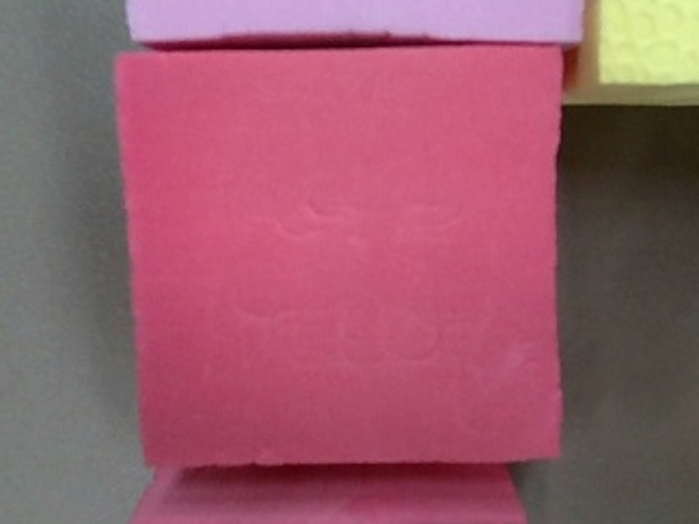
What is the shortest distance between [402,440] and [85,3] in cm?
11.2

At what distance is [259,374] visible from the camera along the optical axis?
119mm

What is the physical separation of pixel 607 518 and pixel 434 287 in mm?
100

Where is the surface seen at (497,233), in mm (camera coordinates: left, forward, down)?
(-21, 116, -4)

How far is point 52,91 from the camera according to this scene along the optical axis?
175 mm

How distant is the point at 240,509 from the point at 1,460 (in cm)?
8.7

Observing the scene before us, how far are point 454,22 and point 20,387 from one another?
0.418ft

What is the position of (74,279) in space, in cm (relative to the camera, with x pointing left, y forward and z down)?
(5.8, 18.1, 0.4)

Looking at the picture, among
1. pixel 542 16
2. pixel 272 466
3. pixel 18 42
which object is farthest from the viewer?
pixel 18 42

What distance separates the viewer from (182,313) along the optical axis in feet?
0.39

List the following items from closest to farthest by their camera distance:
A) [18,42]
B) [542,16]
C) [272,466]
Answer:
[542,16] → [272,466] → [18,42]

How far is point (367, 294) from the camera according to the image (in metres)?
0.12

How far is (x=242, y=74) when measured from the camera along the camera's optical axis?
0.11 meters

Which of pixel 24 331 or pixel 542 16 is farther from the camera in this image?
pixel 24 331

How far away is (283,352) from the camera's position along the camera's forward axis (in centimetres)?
11.9

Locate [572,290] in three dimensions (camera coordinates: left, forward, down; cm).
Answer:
(-4.8, 17.8, 0.6)

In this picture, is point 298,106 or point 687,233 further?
point 687,233

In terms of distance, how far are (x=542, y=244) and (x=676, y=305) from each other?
78 mm

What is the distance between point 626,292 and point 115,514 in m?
0.12

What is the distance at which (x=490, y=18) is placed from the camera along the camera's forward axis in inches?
4.37

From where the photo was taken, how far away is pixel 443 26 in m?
0.11

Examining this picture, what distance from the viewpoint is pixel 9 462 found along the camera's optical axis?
0.19 m
